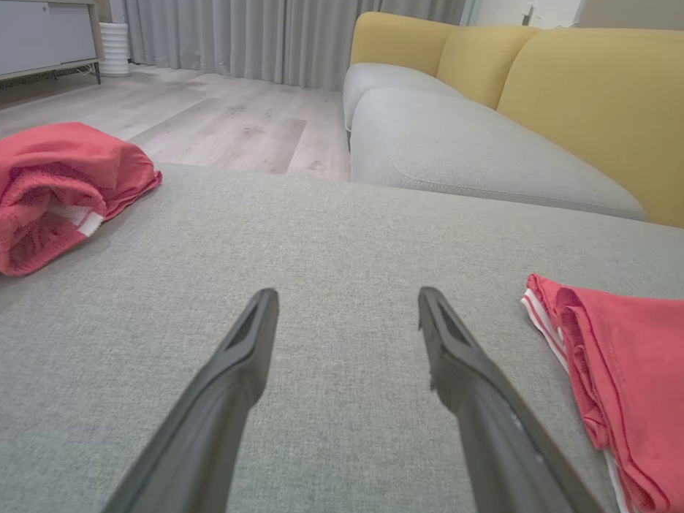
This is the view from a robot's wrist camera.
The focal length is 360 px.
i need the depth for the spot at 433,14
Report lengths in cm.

324.3 cm.

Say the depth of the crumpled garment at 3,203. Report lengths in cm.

23.7 cm.

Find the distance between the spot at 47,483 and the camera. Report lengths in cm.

14.9 cm.

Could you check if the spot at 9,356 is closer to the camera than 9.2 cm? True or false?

False.

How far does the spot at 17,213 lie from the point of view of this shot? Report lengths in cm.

23.4 cm.

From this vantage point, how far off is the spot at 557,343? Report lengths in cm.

23.7 cm.

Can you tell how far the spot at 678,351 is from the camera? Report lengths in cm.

20.9 cm.

